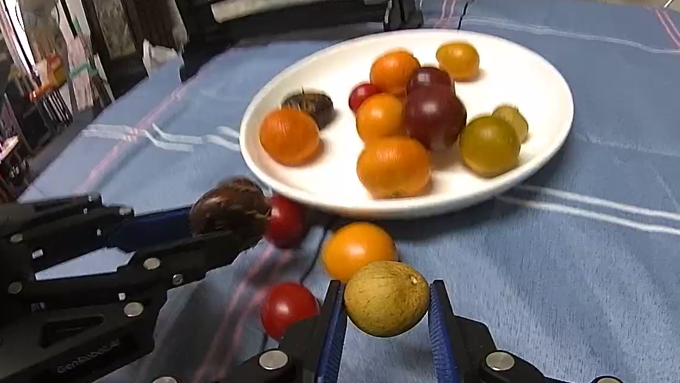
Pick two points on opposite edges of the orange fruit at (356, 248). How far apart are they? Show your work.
Physical size ≈ 3.7 cm
Endpoints: (322, 264), (389, 234)
Apparent size = √((389 - 322)² + (264 - 234)²) = 73 px
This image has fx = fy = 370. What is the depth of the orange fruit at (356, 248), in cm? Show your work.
Depth = focal length × physical size / apparent size = 370 × 3.7 / 73 = 18.8 cm
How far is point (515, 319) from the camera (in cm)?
16.3
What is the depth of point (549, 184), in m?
0.22
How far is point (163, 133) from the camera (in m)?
0.37
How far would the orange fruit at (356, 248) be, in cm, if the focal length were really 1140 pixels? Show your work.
Depth = focal length × physical size / apparent size = 1140 × 3.7 / 73 = 57.8 cm
